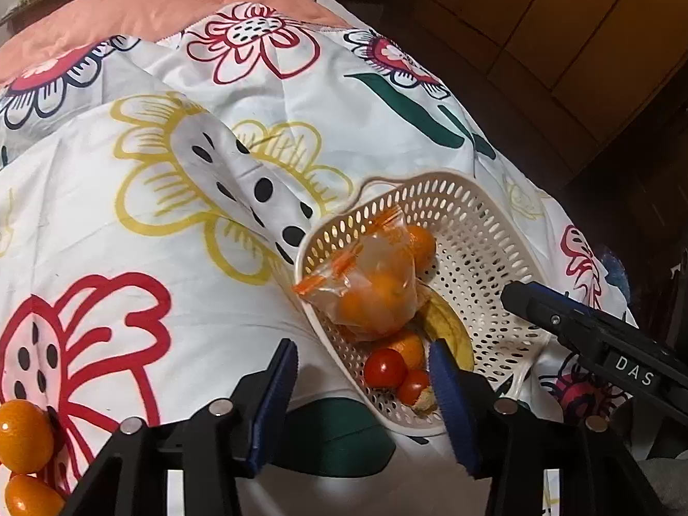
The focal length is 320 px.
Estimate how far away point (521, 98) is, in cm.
141.8
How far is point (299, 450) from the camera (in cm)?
10.8
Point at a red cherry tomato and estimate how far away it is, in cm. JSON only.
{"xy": [385, 370], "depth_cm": 20.5}
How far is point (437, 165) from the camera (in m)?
0.310
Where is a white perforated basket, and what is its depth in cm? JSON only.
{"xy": [482, 251], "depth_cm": 26.0}
